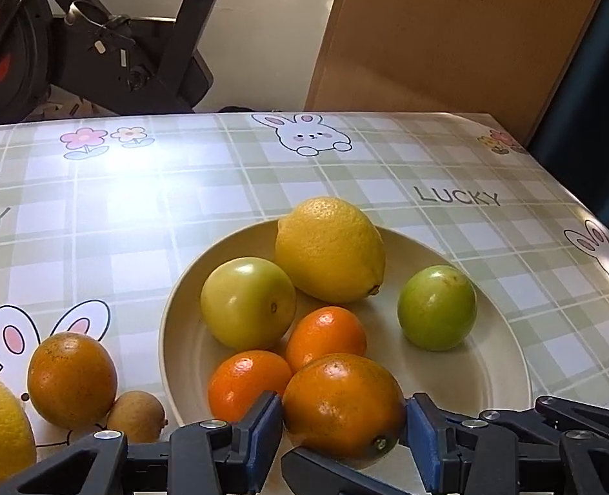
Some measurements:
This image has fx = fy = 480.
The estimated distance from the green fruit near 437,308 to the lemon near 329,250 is six centimetres.
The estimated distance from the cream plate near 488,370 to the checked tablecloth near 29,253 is twenty-eight centimetres.
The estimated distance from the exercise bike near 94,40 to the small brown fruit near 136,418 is seventy-four centimetres.
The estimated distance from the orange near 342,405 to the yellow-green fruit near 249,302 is nine centimetres.
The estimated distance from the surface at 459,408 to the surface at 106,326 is nineteen centimetres.
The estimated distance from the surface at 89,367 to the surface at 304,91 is one hundred thirty-five centimetres.
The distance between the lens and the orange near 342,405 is fourteen centimetres.
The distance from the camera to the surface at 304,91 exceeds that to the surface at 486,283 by one hundred nine centimetres.
